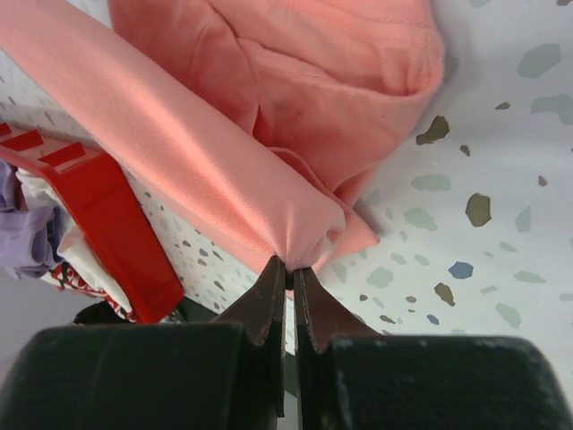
Q: checking depth order, the spot at pixel (8, 241) or the spot at pixel (187, 64) nearer the camera?
A: spot at pixel (187, 64)
Q: Is the spot at pixel (486, 168) further back in the scene than the spot at pixel (47, 260)? Answer yes or no.
A: No
Q: Please tell me the depth of the spot at pixel (197, 73) as seen from the camera. In mm, please. Leave out the unit.
A: 214
Q: What's the straight distance from the spot at pixel (418, 200) over to the spot at pixel (197, 73) in mm? Leave out the unit.
A: 152
Q: For this image, is the spot at pixel (389, 76) less than 300 millimeters away from the camera? Answer yes or no.
A: Yes
Q: how far the spot at pixel (8, 241) from the spot at pixel (47, 260)
In mm, please. Leave out the unit.
A: 55
Q: What is the distance between the camera and the spot at pixel (418, 200) in mm? Leave out the unit.
A: 198
